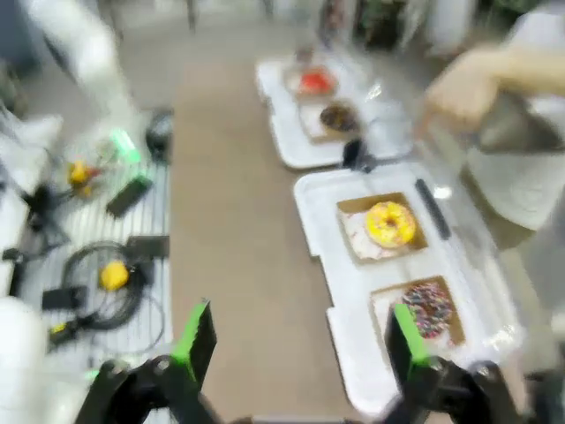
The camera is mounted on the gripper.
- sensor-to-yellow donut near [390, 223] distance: 574 mm
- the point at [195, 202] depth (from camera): 643 mm
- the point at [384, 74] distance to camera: 2524 mm
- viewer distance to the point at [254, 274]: 556 mm
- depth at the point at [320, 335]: 497 mm
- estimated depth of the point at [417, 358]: 91 mm
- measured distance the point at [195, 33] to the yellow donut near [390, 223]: 3413 mm
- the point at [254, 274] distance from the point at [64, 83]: 3521 mm
